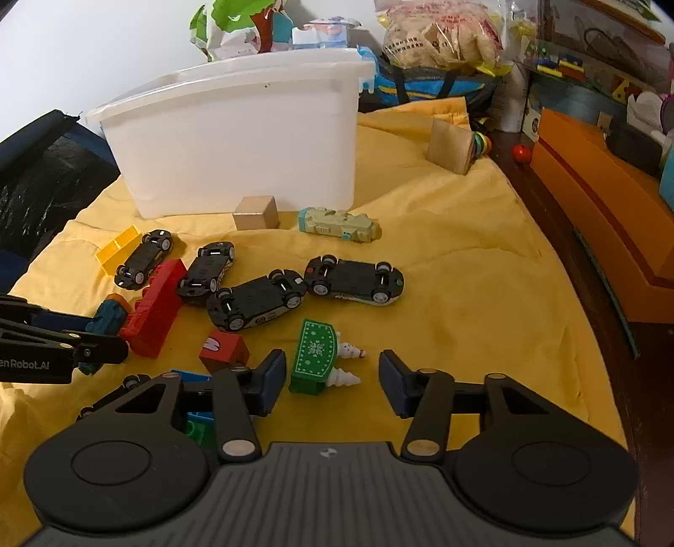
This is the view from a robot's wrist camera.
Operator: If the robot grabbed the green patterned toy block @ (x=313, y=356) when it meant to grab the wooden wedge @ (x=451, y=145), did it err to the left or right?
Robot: left
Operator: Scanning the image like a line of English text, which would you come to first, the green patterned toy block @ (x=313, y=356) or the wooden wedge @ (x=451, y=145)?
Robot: the green patterned toy block
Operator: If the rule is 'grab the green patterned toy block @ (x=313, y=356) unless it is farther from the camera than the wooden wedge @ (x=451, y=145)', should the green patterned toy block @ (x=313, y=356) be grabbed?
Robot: yes
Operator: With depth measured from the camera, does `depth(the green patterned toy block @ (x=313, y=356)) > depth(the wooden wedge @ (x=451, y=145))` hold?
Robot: no
